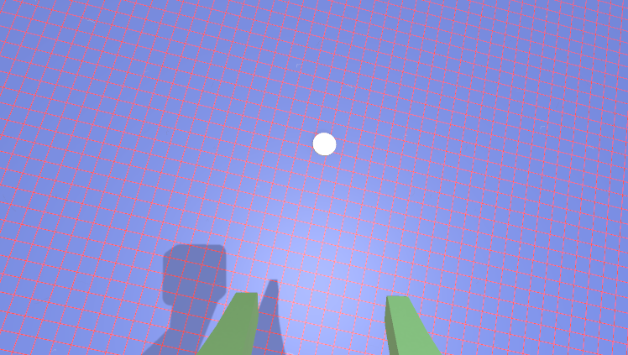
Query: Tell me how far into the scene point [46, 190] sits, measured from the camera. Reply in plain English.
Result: The distance between the camera and point [46, 190] comes out to 34.1 cm.
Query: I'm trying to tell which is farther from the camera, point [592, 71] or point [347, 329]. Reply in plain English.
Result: Checking point [592, 71] against point [347, 329], the farther from the camera turns out to be point [592, 71].
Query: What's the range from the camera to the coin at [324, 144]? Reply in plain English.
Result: The coin at [324, 144] has a depth from the camera of 36.8 cm.
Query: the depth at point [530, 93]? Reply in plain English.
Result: Along the camera's viewing axis, point [530, 93] is 39.9 cm out.
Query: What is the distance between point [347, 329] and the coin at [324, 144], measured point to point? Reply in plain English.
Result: The distance separating point [347, 329] and the coin at [324, 144] is roughly 14.2 cm.
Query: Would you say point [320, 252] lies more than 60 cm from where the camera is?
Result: no
